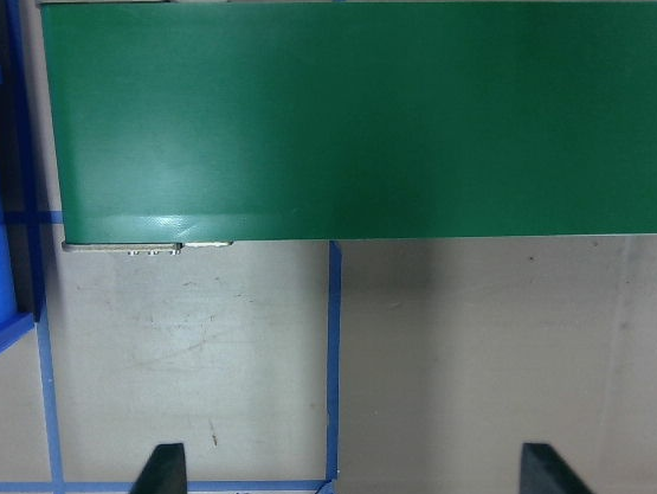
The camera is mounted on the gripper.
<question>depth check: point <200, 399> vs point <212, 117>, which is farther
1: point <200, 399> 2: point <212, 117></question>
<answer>1</answer>
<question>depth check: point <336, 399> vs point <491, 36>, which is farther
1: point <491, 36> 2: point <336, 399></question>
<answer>2</answer>
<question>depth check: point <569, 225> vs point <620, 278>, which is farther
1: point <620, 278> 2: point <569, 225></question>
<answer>1</answer>
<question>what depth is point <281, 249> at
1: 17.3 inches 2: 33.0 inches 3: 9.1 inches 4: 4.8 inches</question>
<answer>1</answer>
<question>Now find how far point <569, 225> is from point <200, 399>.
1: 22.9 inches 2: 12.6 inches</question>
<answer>2</answer>
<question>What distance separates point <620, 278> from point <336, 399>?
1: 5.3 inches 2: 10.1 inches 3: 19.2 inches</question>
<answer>2</answer>
